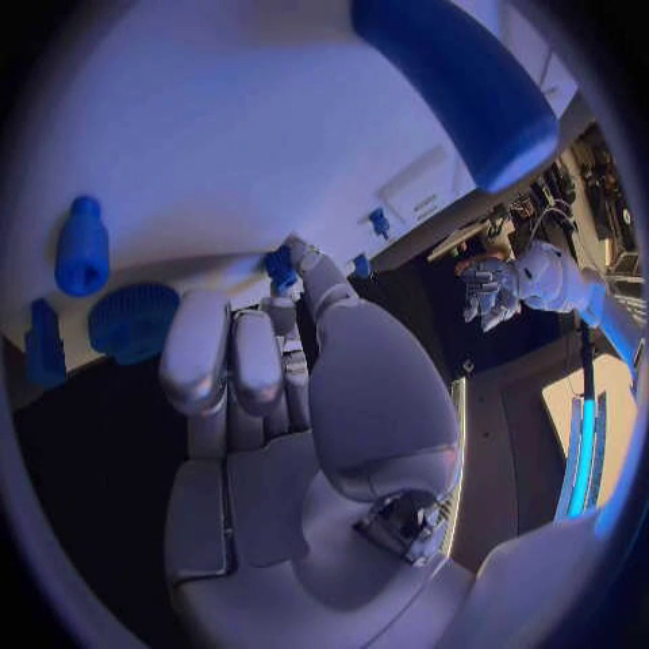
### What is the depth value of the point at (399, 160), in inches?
Somewhere near 3.1 in.

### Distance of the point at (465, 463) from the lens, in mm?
1292 mm from the camera.

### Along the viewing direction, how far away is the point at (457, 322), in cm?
Roughly 214.7 cm.

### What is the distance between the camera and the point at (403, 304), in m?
I'd say 1.475 m.

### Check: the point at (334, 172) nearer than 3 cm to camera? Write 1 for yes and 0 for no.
0

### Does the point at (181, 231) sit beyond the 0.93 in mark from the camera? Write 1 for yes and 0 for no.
1

